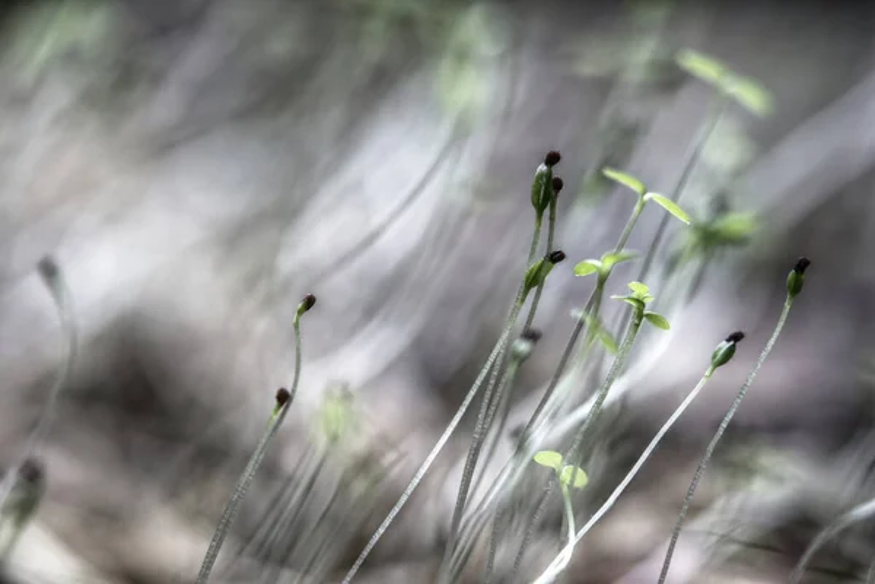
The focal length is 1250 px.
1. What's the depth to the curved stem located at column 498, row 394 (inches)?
Roughly 4.7 inches.
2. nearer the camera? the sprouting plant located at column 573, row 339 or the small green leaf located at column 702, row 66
Pretty sure it's the sprouting plant.
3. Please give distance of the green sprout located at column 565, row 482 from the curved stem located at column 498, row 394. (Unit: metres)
Just about 0.010 metres.
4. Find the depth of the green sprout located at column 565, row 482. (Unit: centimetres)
About 11.7 centimetres.
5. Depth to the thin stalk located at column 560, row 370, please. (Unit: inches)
Close to 4.8 inches.
